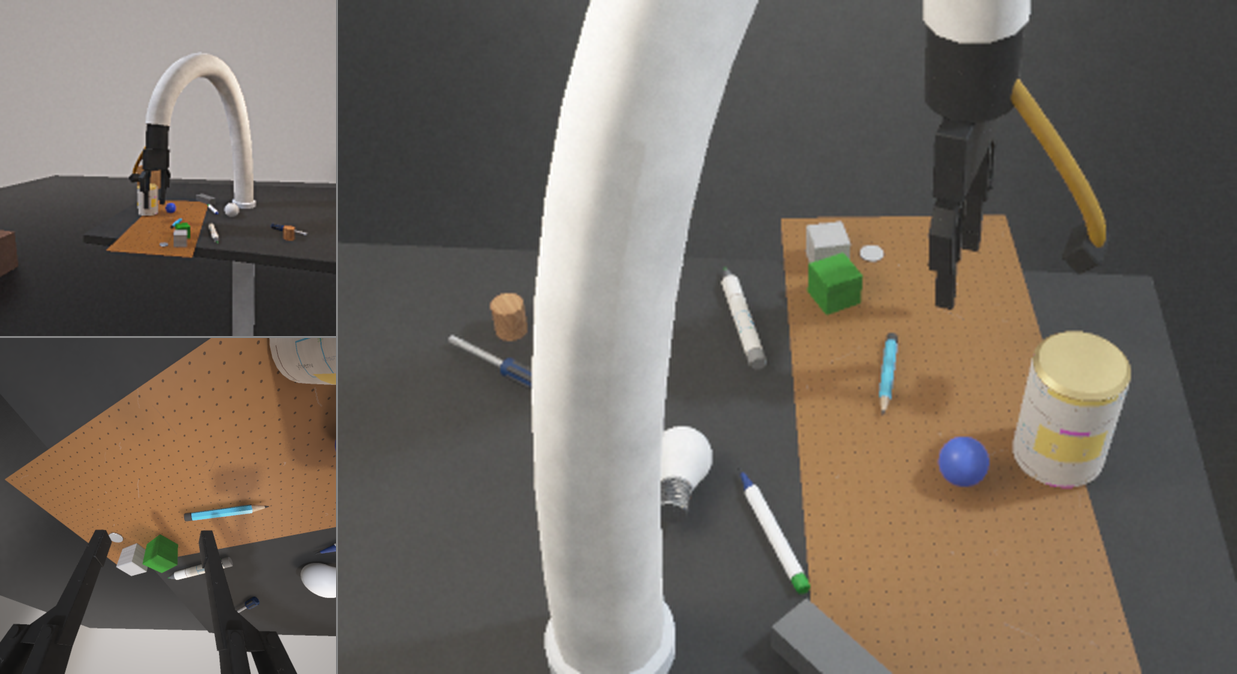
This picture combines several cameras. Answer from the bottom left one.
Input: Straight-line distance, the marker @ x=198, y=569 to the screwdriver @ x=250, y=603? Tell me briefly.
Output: Straight line: 201 mm.
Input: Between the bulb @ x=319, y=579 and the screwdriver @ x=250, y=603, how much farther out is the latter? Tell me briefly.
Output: I'd say 137 mm.
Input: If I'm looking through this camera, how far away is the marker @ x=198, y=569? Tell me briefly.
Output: The camera is 267 mm from the marker @ x=198, y=569.
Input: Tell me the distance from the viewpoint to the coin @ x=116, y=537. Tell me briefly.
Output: 238 mm from the camera.
